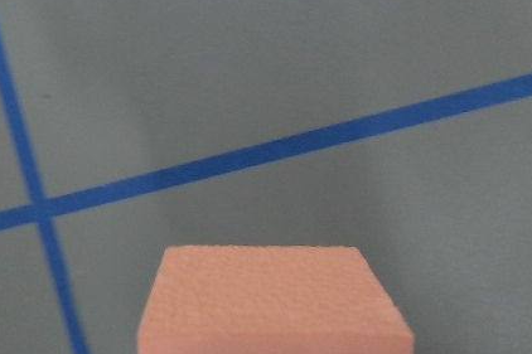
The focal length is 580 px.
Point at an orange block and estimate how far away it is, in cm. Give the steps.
Location: (247, 324)
Endpoints: (140, 325), (406, 325)
Size in the image = 406 − 140 = 266 px
Actual size ≈ 4.7 cm
Depth = focal length × actual size ÷ size in the image = 580 × 4.7 ÷ 266 = 10.2 cm
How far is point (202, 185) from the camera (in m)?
0.299
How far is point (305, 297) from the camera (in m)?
0.111
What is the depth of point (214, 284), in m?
0.118
